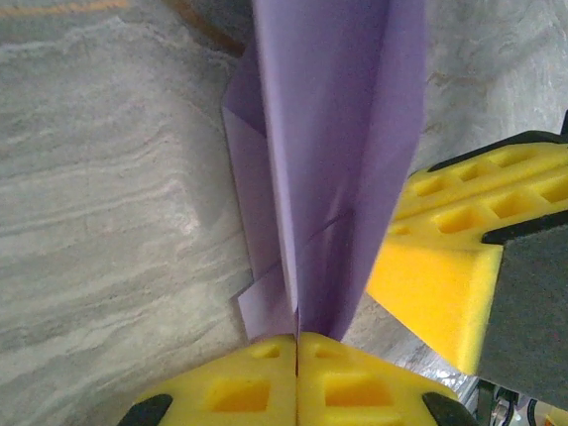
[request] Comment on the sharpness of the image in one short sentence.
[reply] The image is somewhat soft and grainy, without crisp fine detail.
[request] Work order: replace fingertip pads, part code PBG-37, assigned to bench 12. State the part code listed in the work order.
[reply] PBG-37
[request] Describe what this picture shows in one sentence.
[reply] Yellow gripper fingers are closed on a piece of folded purple paper above a grey, streaked surface, with another yellow and black gripper-like part at the right.
[request] Depth of the surface at (526, 55) from the viewer? Measure in inches. A rough figure will do.
[reply] 7
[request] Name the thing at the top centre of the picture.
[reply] Folded purple paper
